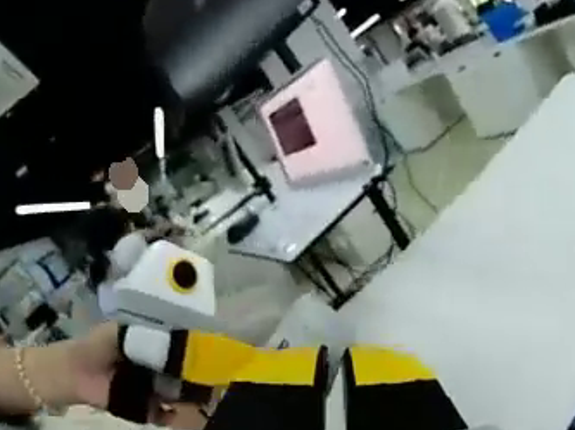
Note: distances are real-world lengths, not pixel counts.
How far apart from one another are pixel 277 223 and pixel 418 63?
3.77 metres

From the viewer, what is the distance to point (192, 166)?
14.613 ft

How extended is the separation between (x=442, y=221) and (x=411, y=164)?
3.00 m

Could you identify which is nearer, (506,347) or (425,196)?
(506,347)

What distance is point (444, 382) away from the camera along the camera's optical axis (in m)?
0.33

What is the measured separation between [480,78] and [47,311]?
5437mm

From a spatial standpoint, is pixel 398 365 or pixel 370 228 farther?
pixel 370 228

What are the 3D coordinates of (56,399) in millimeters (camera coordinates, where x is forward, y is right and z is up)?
(239, -202, -161)

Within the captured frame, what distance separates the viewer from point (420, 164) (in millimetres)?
3278

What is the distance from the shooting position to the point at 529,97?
2.09 meters

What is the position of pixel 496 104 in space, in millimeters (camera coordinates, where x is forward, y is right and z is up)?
(2396, 1597, 838)

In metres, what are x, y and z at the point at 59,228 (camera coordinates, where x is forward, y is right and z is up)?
(4.315, -3.127, -0.251)

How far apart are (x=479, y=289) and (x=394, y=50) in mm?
5081

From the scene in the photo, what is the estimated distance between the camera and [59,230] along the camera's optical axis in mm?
4316

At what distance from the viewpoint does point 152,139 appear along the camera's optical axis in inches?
181.20

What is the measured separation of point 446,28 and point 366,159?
4.28 meters

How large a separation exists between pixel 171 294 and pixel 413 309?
345 millimetres

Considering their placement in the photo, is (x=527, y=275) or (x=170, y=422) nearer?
(x=170, y=422)

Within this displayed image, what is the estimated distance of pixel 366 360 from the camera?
0.10 meters

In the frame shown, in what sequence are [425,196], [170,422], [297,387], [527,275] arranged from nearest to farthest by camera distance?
1. [297,387]
2. [170,422]
3. [527,275]
4. [425,196]

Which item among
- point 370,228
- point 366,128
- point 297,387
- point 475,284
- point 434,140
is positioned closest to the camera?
point 297,387

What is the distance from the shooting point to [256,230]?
83.8cm

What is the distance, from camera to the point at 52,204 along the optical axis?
426.8 centimetres
